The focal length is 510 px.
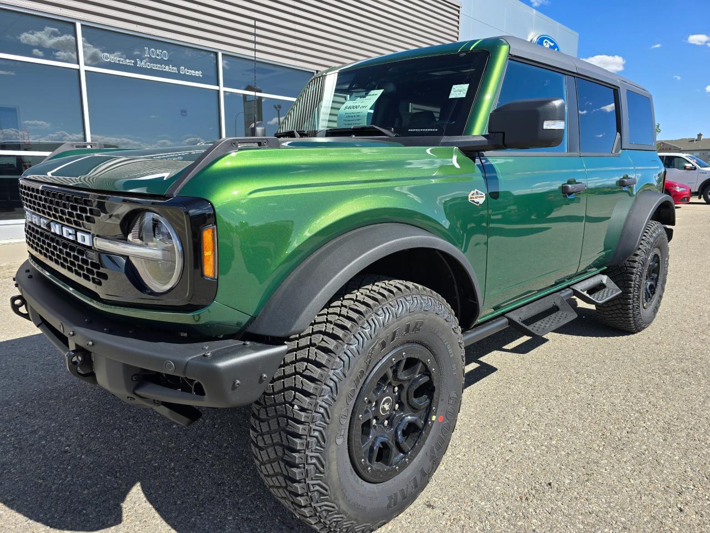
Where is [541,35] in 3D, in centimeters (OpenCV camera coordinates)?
(601, -746, 1633)

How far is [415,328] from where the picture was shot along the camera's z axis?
1948mm

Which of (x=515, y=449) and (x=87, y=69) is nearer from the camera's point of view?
(x=515, y=449)

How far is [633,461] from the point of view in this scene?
2.35 meters

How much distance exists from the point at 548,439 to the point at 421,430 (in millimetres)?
865

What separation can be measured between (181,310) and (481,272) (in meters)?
1.43

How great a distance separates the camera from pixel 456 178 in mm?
2232

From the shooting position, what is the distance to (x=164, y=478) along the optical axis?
87.6 inches

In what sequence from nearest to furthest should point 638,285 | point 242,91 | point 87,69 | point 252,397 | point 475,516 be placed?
point 252,397, point 475,516, point 638,285, point 87,69, point 242,91

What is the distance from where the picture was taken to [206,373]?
4.77 ft

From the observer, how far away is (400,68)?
2873 millimetres

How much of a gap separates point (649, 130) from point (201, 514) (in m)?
4.59

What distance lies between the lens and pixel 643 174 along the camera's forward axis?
3.97 meters

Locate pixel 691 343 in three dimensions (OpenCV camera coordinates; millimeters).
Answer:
(2585, 594, 3887)

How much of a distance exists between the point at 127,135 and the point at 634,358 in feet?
25.6

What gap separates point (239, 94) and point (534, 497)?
29.4 feet

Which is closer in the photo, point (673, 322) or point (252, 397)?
point (252, 397)

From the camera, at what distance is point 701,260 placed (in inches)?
292

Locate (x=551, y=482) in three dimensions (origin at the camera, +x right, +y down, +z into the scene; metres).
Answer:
(0.85, 0.94, 2.19)

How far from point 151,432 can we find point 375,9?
1130cm

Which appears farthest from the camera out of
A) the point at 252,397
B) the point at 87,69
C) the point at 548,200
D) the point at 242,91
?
the point at 242,91

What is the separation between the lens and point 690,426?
2660mm

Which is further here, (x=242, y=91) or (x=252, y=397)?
(x=242, y=91)
